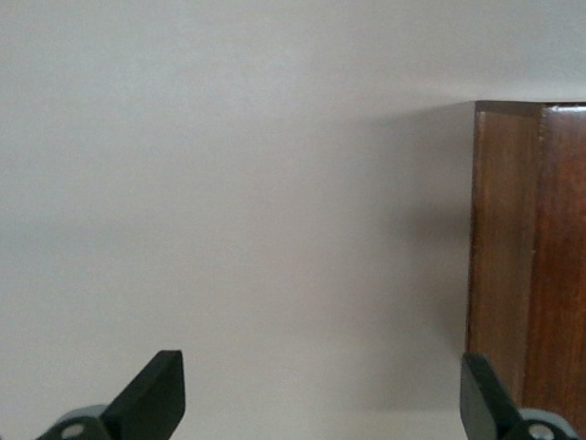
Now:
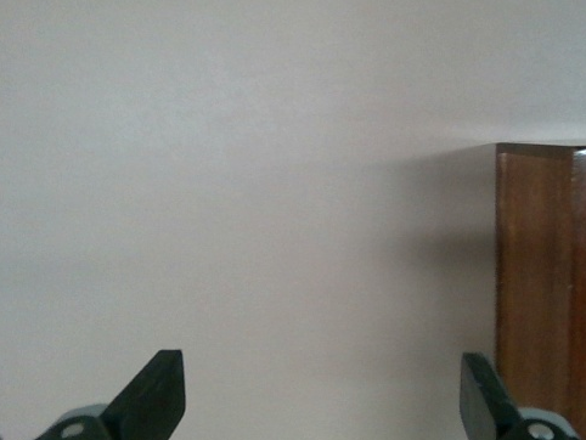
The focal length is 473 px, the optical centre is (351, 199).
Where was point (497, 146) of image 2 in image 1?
[476, 104]
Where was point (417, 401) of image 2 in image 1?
[388, 363]
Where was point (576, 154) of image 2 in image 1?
[546, 111]
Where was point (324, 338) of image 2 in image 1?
[294, 298]
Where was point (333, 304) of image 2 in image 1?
[304, 264]
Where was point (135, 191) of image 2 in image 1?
[100, 144]
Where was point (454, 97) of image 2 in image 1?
[432, 51]
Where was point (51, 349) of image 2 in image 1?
[21, 303]
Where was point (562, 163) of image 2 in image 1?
[532, 121]
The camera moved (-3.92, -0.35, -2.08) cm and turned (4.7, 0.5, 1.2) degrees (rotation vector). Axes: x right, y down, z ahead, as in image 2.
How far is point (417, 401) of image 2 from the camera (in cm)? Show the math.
Same point in image 1: (388, 363)
Lens distortion: small
With the camera's turn undone = (388, 363) rotated by (-4.7, -0.5, -1.2) degrees = (389, 407)
Shift in x = 389 − 417 = -28 px
Pixels from centre = 389 − 351 = 38 px
Depth = (focal length × move right − pixels from centre × move ahead) / shift = (473 × (-3.92) − 38 × (-2.08)) / (-28) = (-1854.16 − (-79.04)) / (-28) = -1775.12 / (-28) = 63.4 cm
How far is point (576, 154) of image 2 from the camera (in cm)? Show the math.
Same point in image 1: (546, 111)
Lens distortion: small
With the camera's turn undone = (546, 111) rotated by (-4.7, -0.5, -1.2) degrees = (537, 147)
Shift in x = 537 − 576 = -39 px
Pixels from centre = 537 − 351 = 186 px
Depth = (focal length × move right − pixels from centre × move ahead) / shift = (473 × (-3.92) − 186 × (-2.08)) / (-39) = (-1854.16 − (-386.88)) / (-39) = -1467.28 / (-39) = 37.6 cm
